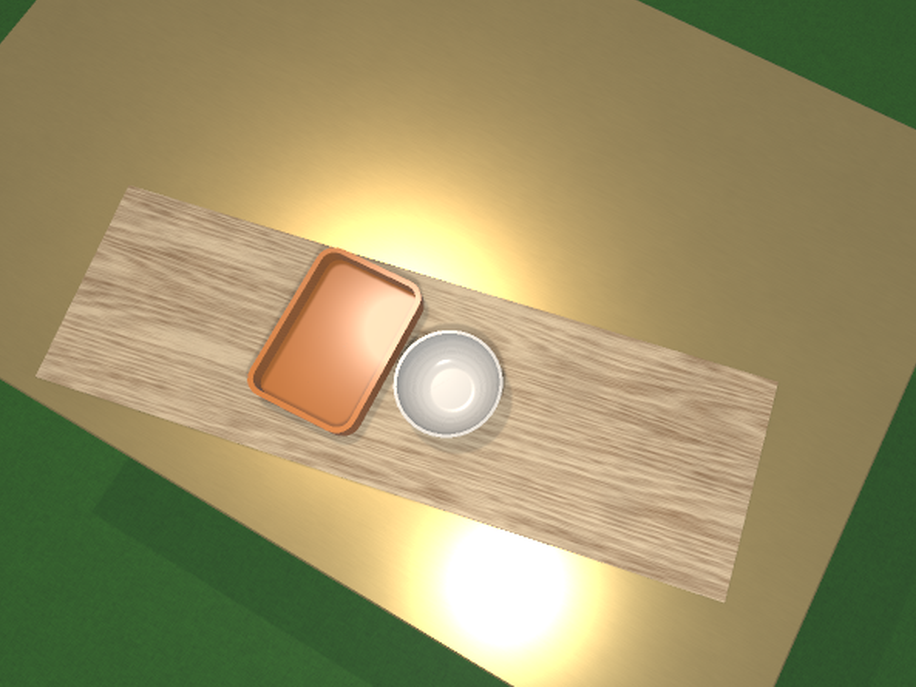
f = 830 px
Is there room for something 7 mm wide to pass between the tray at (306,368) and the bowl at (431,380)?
Yes

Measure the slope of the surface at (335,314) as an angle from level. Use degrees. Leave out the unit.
0

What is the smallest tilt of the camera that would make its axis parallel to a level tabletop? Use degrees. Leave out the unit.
75

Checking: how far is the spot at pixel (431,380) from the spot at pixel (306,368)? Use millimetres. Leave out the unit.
123

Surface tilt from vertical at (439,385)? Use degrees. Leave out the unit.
90

